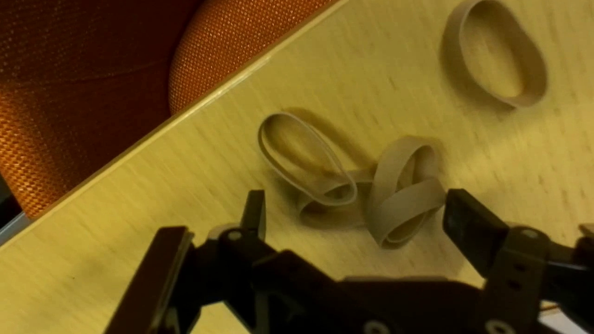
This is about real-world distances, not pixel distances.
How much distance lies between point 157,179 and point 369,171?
107 millimetres

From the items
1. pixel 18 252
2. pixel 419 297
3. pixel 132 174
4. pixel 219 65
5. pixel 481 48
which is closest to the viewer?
pixel 419 297

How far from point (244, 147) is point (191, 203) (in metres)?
0.044

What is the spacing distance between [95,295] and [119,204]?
0.071 meters

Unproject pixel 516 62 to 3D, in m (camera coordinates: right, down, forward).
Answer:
(0.094, -0.045, 0.146)

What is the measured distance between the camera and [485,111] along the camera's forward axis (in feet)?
0.515

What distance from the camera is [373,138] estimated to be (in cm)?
16.3

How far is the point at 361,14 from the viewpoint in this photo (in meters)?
0.139

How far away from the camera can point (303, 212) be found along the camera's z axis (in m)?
0.176

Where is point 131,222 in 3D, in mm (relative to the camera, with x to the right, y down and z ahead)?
(-89, 30, 183)

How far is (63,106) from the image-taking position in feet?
1.005

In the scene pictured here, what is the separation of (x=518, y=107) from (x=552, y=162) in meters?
0.045

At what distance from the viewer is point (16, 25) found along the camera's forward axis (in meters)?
0.250

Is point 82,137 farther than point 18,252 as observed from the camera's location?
Yes

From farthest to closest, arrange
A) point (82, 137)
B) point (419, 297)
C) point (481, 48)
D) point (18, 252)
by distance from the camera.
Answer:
point (82, 137) → point (18, 252) → point (481, 48) → point (419, 297)

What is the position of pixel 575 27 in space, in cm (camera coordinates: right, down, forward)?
(11.5, -5.8, 14.1)

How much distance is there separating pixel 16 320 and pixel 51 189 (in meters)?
0.124

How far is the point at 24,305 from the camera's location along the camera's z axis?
0.210 m

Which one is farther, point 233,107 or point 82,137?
point 82,137

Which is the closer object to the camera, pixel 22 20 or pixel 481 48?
pixel 481 48

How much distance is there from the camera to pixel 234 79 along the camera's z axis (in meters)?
0.152

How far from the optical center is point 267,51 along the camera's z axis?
0.494 ft

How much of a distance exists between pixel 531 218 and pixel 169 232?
0.597 ft
